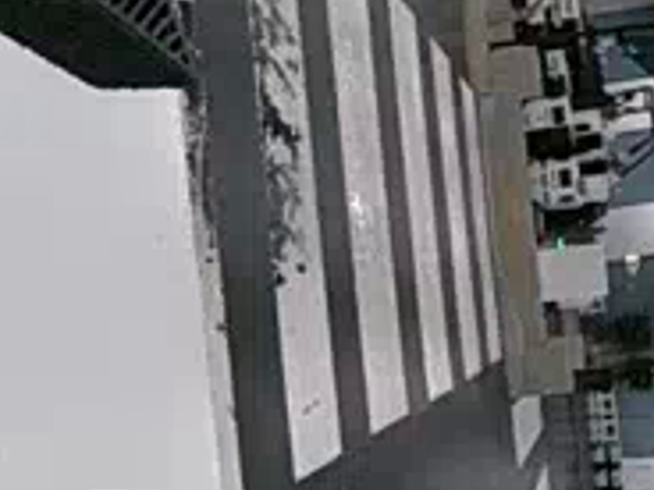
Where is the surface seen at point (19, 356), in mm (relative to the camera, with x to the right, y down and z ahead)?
(-158, 60, 442)

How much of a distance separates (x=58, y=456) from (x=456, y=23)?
5.99 m

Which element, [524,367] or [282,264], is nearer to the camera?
[282,264]

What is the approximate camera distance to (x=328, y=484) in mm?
2660

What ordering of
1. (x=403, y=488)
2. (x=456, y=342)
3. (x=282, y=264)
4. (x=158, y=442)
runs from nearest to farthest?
(x=158, y=442) < (x=282, y=264) < (x=403, y=488) < (x=456, y=342)

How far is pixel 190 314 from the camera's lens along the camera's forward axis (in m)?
0.60

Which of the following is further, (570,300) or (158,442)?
(570,300)

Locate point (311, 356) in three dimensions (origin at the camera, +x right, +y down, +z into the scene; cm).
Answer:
(-4.4, 38.2, 266.9)

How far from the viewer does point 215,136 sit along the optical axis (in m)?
2.26

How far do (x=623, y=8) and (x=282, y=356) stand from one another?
12156 millimetres

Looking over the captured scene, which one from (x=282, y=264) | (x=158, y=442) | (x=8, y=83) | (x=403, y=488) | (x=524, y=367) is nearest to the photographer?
(x=8, y=83)

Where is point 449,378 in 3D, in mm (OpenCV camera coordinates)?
(717, 776, 4424)

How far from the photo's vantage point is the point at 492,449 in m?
5.45

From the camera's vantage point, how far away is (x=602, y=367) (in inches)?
524.30

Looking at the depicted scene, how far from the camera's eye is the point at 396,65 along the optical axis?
4173 mm

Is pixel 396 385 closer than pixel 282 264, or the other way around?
pixel 282 264

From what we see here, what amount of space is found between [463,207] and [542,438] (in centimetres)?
393.8

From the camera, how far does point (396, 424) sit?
343.5 centimetres

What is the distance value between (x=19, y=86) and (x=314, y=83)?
2.60 meters

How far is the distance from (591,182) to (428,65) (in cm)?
520.9

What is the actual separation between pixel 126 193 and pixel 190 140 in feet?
5.33

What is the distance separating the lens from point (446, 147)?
511.1cm

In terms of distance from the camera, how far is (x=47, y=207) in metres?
0.48
